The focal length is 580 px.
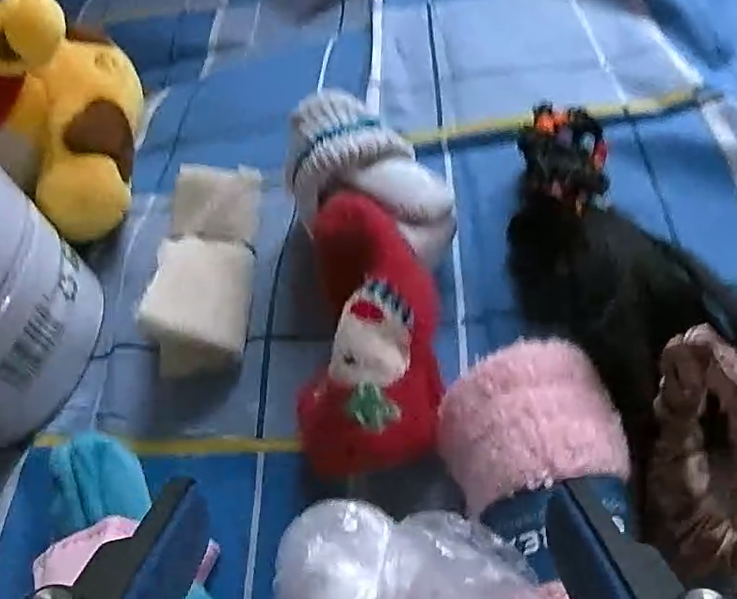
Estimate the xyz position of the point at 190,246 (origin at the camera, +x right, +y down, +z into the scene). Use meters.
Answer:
(-0.080, -0.024, 0.253)

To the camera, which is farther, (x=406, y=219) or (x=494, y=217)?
(x=494, y=217)

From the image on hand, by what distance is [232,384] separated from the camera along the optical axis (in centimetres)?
23.0

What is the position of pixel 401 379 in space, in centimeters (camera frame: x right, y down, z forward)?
(1.0, 2.3, 17.0)

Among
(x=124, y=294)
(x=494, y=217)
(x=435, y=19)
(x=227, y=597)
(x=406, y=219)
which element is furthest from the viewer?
(x=435, y=19)

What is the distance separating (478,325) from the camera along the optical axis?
0.707ft

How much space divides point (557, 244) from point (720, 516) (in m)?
0.112

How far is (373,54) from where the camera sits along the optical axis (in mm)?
337

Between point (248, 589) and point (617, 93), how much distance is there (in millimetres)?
282

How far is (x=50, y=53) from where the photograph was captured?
0.237 m

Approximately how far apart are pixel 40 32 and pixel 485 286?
0.238m

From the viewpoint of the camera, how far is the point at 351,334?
171 millimetres

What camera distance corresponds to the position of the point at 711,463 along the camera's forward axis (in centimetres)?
14.6

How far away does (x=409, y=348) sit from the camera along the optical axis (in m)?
0.175

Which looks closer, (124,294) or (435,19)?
(124,294)

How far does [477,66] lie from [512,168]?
0.089m

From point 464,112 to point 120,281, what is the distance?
0.200 metres

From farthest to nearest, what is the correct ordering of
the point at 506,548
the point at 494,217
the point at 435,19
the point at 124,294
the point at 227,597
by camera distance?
the point at 435,19
the point at 124,294
the point at 494,217
the point at 227,597
the point at 506,548

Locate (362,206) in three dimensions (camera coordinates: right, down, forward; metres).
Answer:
(-0.002, -0.032, 0.198)

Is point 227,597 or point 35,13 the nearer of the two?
point 227,597

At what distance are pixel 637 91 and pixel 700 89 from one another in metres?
0.034

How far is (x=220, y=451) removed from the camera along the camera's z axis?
8.39 inches

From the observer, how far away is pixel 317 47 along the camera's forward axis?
1.233 ft
